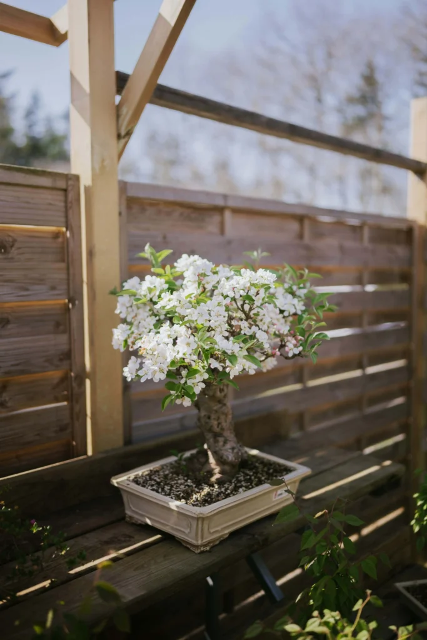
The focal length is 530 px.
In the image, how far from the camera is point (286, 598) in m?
1.43

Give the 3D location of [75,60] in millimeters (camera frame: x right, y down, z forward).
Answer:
(-421, -794, 1625)

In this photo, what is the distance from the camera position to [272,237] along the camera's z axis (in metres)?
2.30

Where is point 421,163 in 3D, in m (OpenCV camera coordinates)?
(1.14, -0.86, 2.91)

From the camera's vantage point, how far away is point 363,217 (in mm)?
2775

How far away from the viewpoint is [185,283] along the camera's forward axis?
1.43m

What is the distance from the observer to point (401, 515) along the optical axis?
9.80 ft

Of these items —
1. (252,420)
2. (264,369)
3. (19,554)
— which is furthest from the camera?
(252,420)

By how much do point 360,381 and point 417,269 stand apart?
0.80 metres

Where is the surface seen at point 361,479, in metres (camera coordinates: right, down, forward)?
(0.51, 0.55, 1.85)

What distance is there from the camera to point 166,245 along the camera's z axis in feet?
6.25

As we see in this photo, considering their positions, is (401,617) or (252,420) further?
(252,420)

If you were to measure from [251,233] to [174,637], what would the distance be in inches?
61.5

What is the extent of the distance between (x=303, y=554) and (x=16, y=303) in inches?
39.9

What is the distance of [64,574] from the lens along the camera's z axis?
1211 mm

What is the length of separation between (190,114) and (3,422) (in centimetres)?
118

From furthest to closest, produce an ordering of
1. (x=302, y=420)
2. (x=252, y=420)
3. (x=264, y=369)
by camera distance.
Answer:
(x=302, y=420), (x=252, y=420), (x=264, y=369)

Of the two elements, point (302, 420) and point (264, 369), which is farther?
point (302, 420)

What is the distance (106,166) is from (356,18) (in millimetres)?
7493

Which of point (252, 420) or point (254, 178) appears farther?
point (254, 178)

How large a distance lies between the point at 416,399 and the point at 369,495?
0.73m

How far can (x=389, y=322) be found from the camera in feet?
10.1

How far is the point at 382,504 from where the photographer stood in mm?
2680
